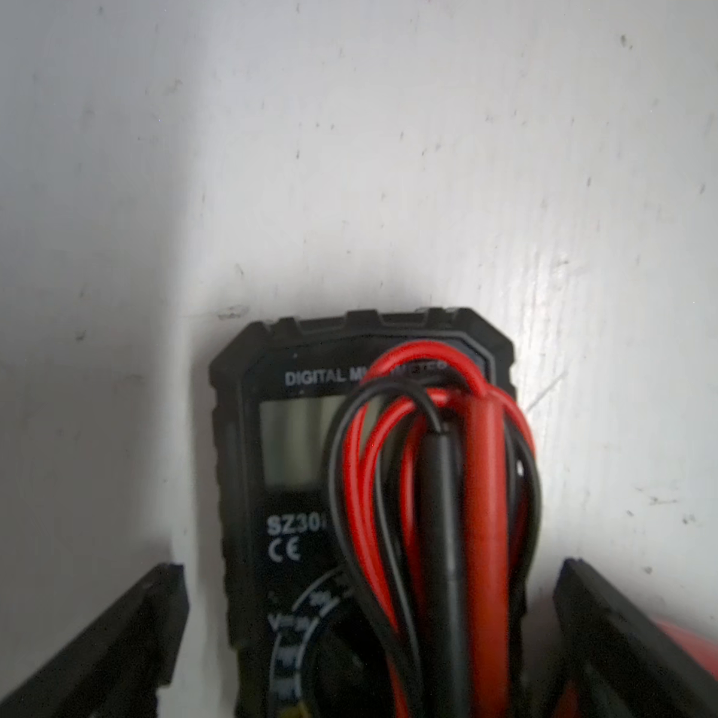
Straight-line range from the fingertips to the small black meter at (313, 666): 20 mm.
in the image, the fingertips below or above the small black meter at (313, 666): Above.
